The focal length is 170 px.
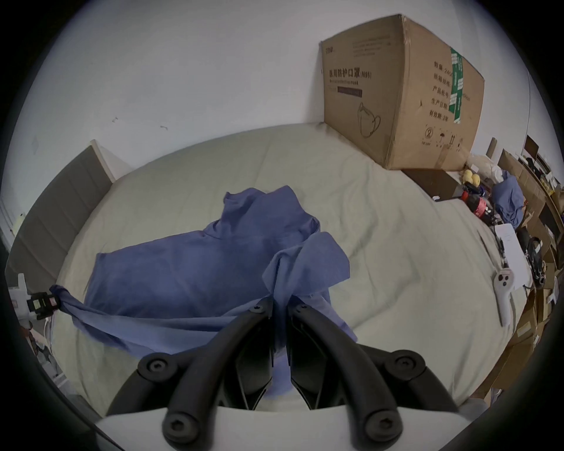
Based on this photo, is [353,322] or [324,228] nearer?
[353,322]

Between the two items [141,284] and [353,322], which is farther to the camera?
[141,284]

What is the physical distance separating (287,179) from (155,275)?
1.203 ft

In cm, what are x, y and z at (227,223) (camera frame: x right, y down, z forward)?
(-10.5, -0.4, 31.1)

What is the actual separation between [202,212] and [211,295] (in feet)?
0.688

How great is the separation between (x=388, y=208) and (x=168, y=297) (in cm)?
45.8

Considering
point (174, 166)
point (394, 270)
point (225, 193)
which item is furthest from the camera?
point (174, 166)

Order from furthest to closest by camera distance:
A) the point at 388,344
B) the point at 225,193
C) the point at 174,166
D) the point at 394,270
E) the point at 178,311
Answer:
the point at 174,166, the point at 225,193, the point at 394,270, the point at 178,311, the point at 388,344

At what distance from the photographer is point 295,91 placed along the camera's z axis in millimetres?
698

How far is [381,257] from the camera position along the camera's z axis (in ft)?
0.799

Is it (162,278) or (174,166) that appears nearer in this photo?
(162,278)

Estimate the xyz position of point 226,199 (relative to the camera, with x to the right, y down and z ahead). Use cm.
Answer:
(-12.6, -6.0, 36.1)

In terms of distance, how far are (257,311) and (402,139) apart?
0.533 meters

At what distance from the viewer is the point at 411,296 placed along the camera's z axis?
0.191 meters

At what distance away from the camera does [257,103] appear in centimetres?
72.3

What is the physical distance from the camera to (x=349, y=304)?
20.3cm

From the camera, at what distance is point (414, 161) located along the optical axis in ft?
1.330

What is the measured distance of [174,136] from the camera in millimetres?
750

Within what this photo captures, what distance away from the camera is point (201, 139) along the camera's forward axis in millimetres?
800

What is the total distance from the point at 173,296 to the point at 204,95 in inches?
36.13

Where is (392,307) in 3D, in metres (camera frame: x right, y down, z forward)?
(0.158, 0.117, 0.188)

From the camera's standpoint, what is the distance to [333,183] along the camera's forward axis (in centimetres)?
38.6

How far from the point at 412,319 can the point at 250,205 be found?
1.150ft
